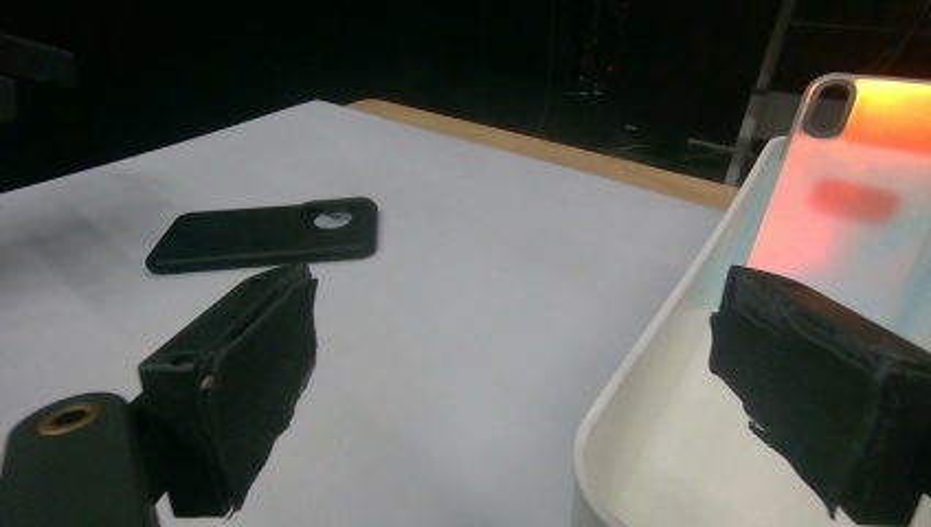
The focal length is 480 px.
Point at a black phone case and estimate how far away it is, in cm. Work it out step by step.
Position in the image: (319, 231)
Edge pixels: (157, 244), (376, 226)
Size in the image = √((376 − 157)² + (244 − 226)²) = 220 px
Real size ≈ 16.3 cm
Distance from the camera = focal length × real size ÷ size in the image = 480 × 16.3 ÷ 220 = 35.6 cm
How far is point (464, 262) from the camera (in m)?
0.345
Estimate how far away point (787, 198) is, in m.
0.281
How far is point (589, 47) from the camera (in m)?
1.871
